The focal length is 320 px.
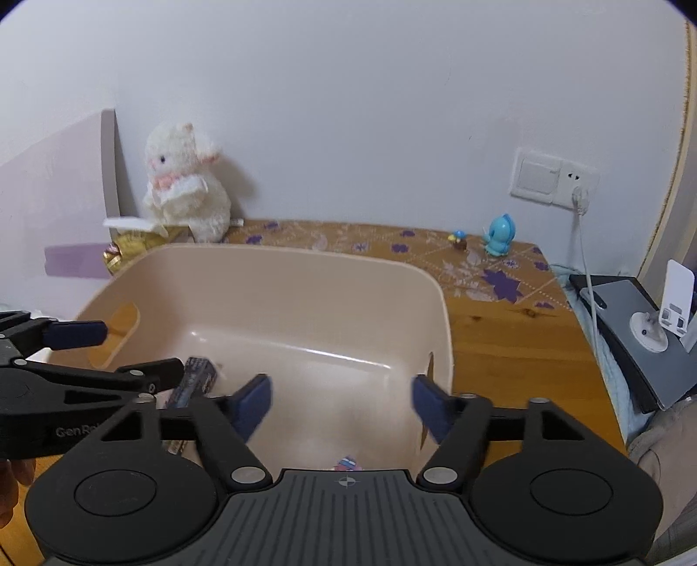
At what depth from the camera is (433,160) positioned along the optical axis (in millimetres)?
502

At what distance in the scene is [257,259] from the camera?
0.297 meters

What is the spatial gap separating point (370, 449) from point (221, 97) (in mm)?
588

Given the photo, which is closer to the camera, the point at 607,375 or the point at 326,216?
the point at 607,375

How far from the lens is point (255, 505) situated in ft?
0.157

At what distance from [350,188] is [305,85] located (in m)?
0.203

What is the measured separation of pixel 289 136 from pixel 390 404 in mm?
462

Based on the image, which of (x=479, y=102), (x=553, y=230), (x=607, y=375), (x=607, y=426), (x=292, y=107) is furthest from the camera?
(x=553, y=230)

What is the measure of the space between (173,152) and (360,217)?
0.356m

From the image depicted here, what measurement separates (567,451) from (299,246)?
508 mm

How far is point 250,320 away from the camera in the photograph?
344 millimetres

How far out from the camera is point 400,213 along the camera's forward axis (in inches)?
22.56

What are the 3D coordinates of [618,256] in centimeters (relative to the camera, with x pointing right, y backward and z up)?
(60.9, -53.0, 10.9)

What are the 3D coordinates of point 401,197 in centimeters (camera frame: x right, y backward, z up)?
(10.1, -55.5, 19.1)

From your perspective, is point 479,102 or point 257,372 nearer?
point 257,372

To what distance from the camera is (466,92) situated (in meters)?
0.416

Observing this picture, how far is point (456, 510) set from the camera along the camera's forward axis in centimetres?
4.7

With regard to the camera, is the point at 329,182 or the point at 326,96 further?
the point at 329,182

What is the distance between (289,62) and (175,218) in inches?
12.68

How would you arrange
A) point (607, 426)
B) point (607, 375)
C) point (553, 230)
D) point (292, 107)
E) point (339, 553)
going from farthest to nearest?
point (553, 230) > point (292, 107) > point (607, 375) > point (607, 426) > point (339, 553)

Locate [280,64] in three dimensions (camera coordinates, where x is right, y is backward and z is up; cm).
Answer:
(-10.7, -42.4, 39.8)

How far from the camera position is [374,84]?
434 millimetres

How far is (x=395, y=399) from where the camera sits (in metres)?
0.297
